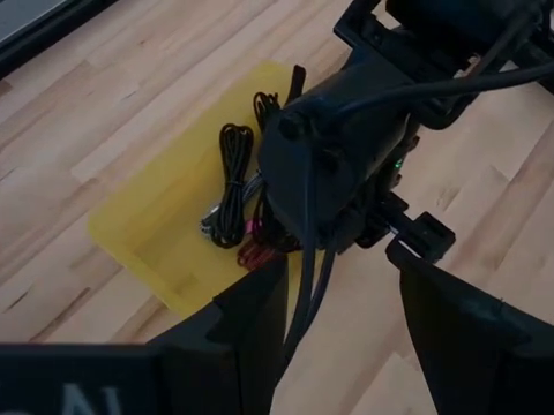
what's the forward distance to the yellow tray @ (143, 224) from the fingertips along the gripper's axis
Around 10.8 in.
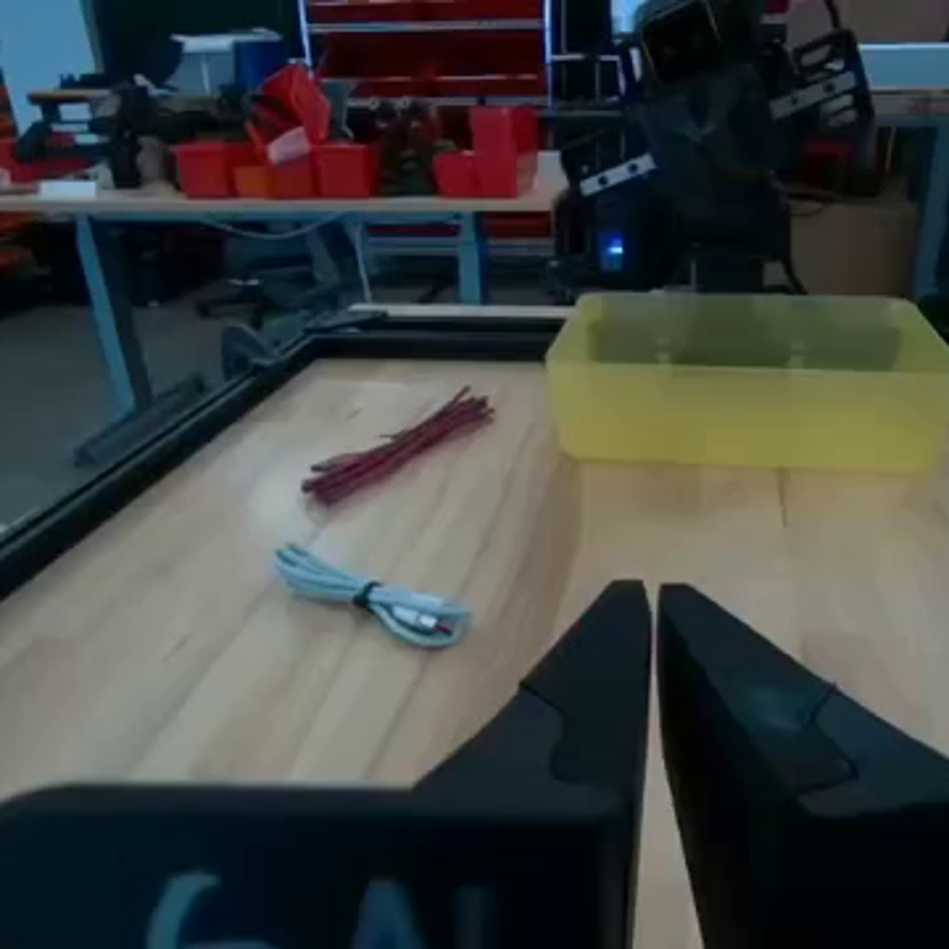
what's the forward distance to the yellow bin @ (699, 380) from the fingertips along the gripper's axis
Around 16.3 in.
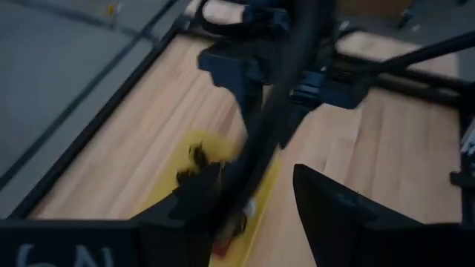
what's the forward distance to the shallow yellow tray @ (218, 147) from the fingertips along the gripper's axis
Around 14.5 in.
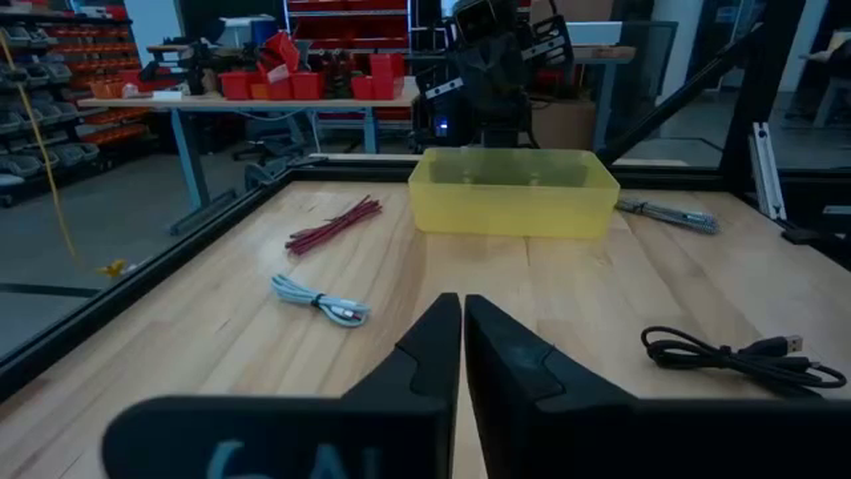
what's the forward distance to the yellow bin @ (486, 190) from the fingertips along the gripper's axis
Around 16.3 in.
